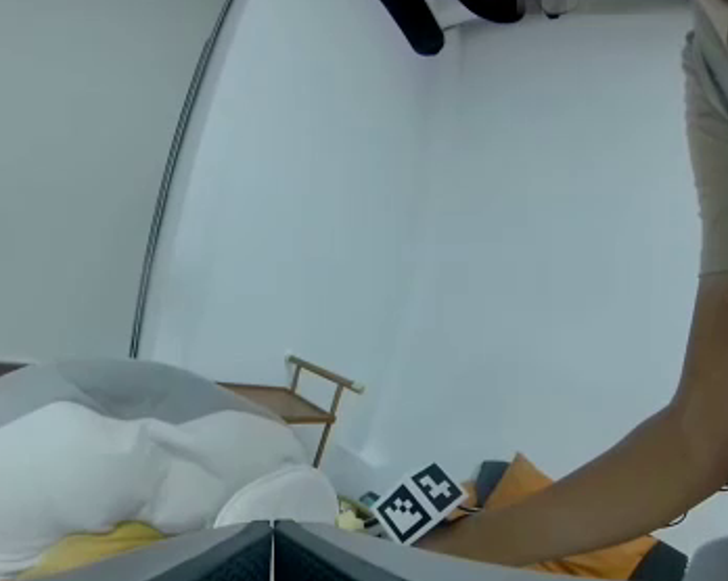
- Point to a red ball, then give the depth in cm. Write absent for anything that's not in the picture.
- absent
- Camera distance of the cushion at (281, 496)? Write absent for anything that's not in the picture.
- approximately 36.4 cm
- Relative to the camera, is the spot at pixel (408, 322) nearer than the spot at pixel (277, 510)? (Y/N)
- N
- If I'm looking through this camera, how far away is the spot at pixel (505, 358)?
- approximately 125.3 cm
